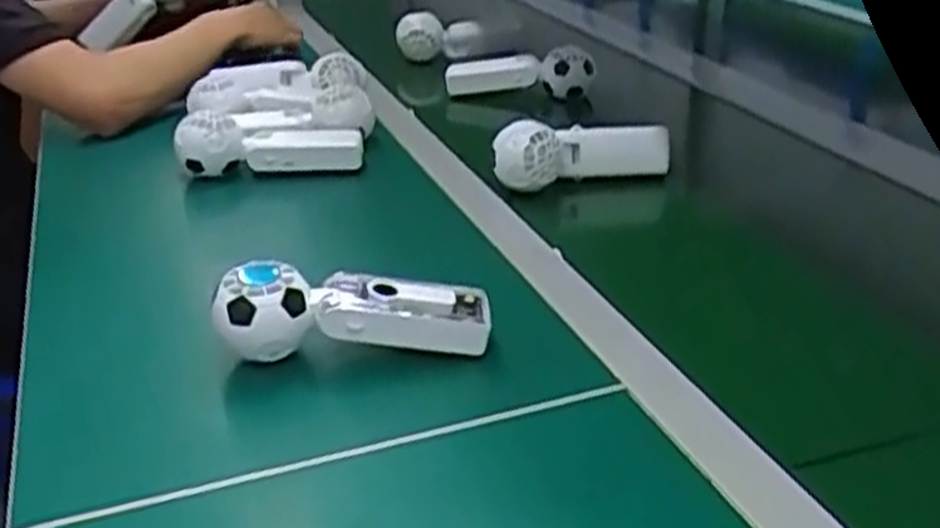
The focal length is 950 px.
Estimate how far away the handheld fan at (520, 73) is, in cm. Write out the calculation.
Edge pixels: (446, 91), (596, 67)
Actual size ~ 18.1 cm
Apparent size = sqrt((596 - 446)**2 + (91 - 67)**2) = 152 px
Distance from the camera = focal length * actual size / apparent size = 950 * 18.1 / 152 = 113.1 cm
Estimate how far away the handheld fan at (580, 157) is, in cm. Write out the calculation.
Edge pixels: (494, 155), (669, 155)
Actual size ~ 16.1 cm
Apparent size = 669 - 494 = 175 px
Distance from the camera = focal length * actual size / apparent size = 950 * 16.1 / 175 = 87.4 cm
